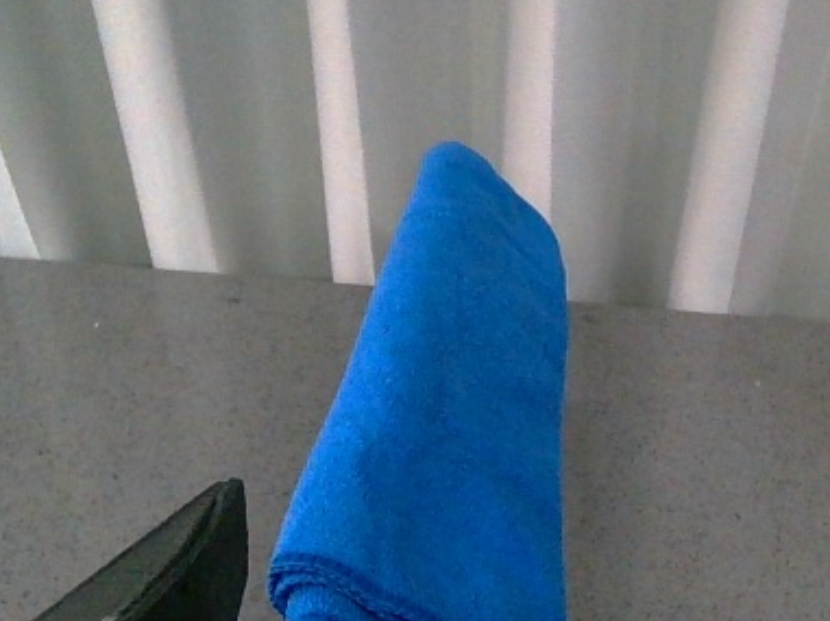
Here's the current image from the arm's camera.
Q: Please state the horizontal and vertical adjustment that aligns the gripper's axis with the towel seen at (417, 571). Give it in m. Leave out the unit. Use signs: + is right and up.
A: [-0.040, -0.135]
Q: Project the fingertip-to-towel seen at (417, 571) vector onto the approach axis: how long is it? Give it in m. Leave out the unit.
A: 0.126
